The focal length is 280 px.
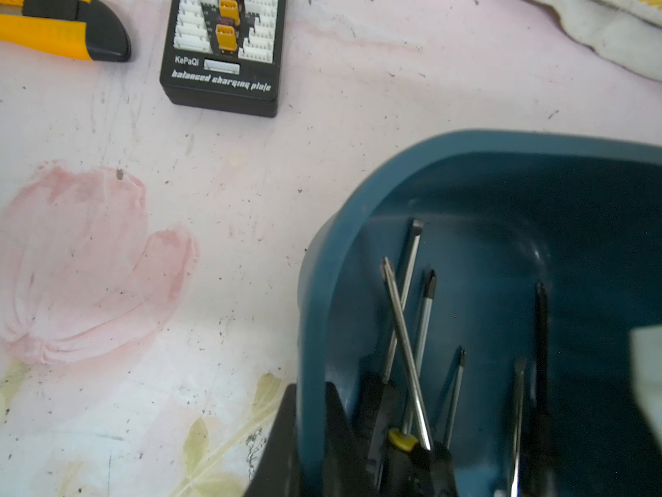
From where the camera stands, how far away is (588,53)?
0.22m

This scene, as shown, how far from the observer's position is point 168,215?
15.7 centimetres

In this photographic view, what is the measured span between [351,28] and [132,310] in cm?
21.8

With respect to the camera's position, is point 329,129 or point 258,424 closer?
point 258,424

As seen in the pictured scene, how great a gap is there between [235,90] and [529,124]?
0.20 meters

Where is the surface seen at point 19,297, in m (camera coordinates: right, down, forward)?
(-0.170, 0.025, 0.140)

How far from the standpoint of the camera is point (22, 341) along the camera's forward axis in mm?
138

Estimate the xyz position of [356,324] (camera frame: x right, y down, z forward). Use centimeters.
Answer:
(1.2, 3.5, 14.1)

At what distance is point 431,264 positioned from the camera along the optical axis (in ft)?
0.49

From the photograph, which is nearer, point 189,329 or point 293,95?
point 189,329

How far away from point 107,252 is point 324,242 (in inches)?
5.88

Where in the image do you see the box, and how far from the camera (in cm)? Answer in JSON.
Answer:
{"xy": [520, 142], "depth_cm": 7.9}

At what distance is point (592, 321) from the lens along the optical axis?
0.499ft

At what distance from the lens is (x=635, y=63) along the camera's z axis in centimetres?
21.5

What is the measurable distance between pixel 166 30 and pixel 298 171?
4.21 inches

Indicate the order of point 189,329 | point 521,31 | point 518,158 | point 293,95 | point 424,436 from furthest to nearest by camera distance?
point 521,31, point 293,95, point 189,329, point 424,436, point 518,158

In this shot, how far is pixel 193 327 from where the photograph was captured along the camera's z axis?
0.502 feet

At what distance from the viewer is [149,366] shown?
147 millimetres
